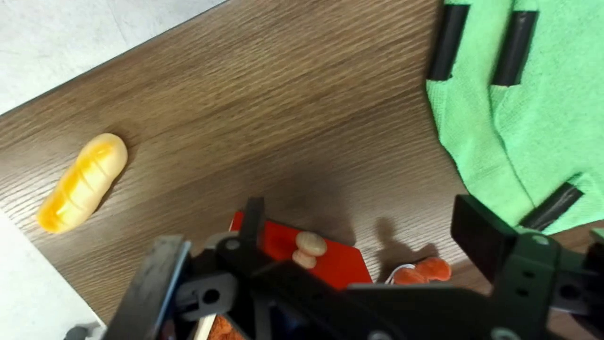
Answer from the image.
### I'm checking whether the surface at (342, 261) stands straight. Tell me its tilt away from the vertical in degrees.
0

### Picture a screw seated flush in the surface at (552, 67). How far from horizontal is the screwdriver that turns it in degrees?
88

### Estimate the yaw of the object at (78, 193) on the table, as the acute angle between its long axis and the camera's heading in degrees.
42

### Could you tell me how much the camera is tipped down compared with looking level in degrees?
67

